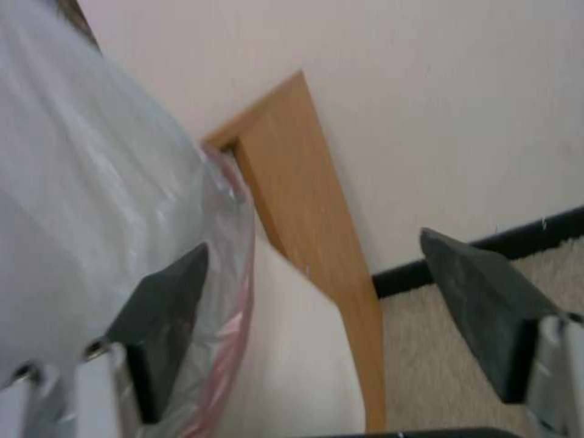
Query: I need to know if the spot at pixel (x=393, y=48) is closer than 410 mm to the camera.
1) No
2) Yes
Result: 1
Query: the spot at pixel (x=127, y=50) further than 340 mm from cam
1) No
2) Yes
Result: 2
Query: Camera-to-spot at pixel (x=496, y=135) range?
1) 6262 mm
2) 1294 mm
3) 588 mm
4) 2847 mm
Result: 3
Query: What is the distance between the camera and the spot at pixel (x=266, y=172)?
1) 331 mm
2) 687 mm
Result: 1
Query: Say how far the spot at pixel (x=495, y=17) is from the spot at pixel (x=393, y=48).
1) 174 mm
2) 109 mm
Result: 1
